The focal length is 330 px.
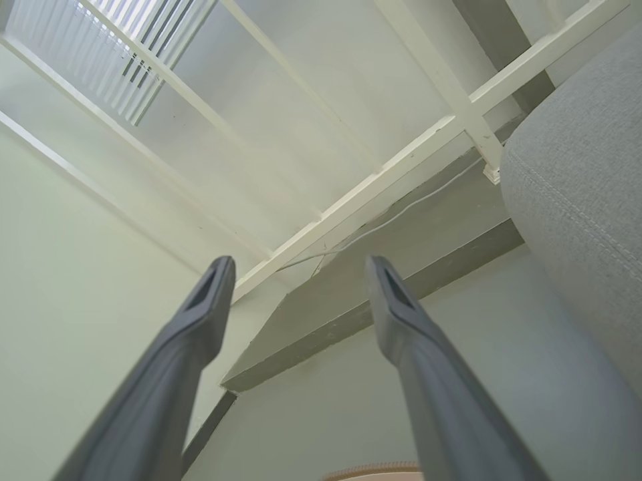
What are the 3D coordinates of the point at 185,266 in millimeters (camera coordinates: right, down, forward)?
(-415, 80, 966)

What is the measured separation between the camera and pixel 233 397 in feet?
3.493

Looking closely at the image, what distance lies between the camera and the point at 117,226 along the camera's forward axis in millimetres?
874

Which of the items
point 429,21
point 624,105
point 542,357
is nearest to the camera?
point 624,105

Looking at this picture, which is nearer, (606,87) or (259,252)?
(606,87)

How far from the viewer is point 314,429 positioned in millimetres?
751

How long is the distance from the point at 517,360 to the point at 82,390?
3.403ft

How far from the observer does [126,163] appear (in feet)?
2.912

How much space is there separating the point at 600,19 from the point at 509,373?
0.627 metres

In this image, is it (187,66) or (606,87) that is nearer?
(606,87)

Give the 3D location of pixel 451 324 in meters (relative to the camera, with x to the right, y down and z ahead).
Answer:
(0.261, 0.170, 0.684)

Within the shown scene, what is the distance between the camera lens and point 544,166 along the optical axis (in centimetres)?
33.4

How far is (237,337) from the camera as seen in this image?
1063mm

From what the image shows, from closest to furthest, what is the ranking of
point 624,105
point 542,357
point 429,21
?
point 624,105
point 542,357
point 429,21

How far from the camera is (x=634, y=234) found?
231mm

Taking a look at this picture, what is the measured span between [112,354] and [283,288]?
21.93 inches

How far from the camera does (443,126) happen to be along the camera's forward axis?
70.0 centimetres

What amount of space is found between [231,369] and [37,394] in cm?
53.4

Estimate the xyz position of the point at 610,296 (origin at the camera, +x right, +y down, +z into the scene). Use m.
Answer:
(0.210, 0.041, 0.250)

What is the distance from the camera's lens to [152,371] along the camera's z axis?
0.063 meters

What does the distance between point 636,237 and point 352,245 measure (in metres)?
0.810

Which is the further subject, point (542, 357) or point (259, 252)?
point (259, 252)

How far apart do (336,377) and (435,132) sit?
0.611 m
